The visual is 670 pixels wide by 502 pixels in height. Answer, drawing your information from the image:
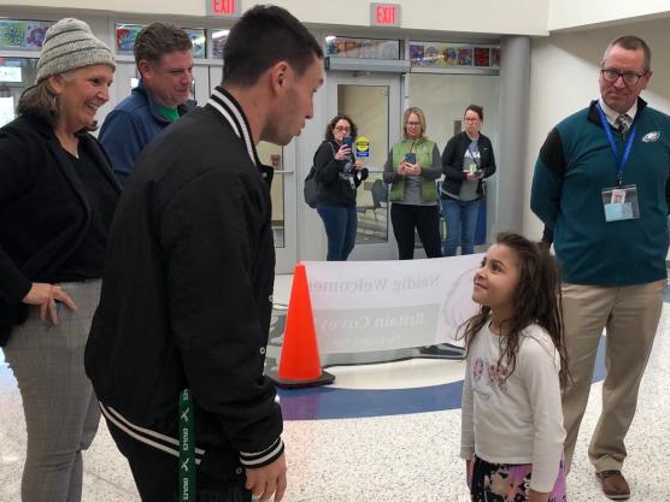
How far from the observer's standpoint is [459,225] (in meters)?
8.76

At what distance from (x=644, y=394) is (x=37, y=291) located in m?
3.82

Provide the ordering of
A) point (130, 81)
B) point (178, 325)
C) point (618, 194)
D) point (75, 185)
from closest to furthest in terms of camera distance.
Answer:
point (178, 325), point (75, 185), point (618, 194), point (130, 81)

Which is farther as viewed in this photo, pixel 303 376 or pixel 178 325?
pixel 303 376

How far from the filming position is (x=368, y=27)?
9.80 m

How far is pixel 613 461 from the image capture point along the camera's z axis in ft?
11.8

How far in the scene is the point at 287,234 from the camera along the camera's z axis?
1009cm

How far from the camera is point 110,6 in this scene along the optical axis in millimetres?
8783

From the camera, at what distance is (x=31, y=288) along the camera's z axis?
2.35m

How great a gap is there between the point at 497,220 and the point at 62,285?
878 cm

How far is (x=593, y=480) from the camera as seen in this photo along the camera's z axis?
3665 millimetres

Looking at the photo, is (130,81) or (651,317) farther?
(130,81)

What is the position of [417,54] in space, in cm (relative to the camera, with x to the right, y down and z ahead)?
(100, -236, 1042)

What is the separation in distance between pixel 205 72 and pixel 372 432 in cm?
618

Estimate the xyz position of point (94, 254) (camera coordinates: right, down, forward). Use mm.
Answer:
(-700, 13, 2525)

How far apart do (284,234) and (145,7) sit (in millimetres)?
2884

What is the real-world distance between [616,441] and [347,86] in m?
7.32

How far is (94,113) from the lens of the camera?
2641mm

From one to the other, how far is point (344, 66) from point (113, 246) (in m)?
8.69

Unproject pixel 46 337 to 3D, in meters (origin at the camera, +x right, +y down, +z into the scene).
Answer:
(-0.81, 0.25, 2.42)

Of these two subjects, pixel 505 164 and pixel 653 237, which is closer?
pixel 653 237

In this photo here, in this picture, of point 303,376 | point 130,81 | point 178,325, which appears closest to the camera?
point 178,325

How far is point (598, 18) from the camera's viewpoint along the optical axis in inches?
374
